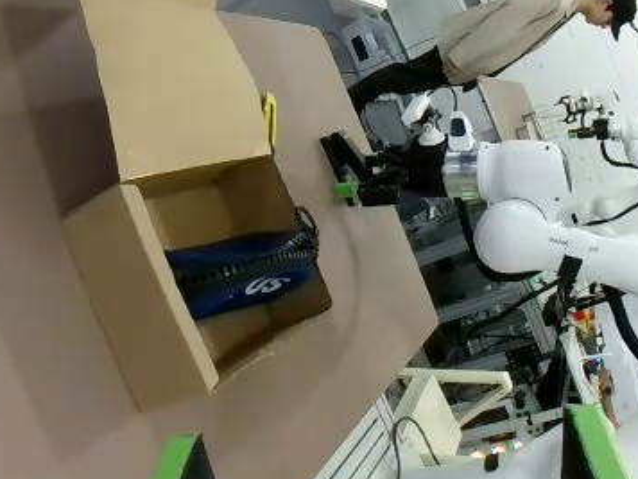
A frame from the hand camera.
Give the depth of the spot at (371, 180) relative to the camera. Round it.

38 in

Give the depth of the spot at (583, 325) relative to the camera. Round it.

108 in

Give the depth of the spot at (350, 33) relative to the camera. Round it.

146 in

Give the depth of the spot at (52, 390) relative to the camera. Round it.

19 in

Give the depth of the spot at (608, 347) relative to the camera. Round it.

104 in

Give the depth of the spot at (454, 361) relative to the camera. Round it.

114 in

